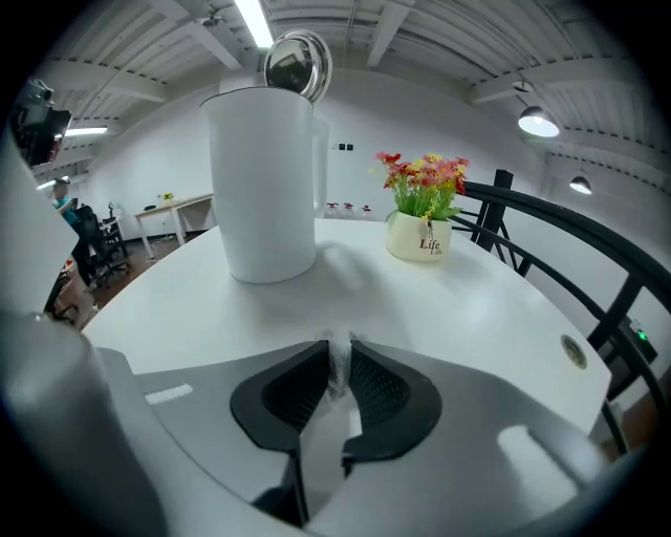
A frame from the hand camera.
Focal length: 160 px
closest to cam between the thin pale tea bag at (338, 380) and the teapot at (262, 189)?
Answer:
thin pale tea bag
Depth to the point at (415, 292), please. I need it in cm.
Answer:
19.5
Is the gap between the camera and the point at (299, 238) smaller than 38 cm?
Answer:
Yes.
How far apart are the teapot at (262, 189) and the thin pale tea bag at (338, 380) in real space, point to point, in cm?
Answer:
18.9
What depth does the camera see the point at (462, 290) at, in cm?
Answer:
19.9
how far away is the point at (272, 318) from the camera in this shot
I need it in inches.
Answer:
5.9
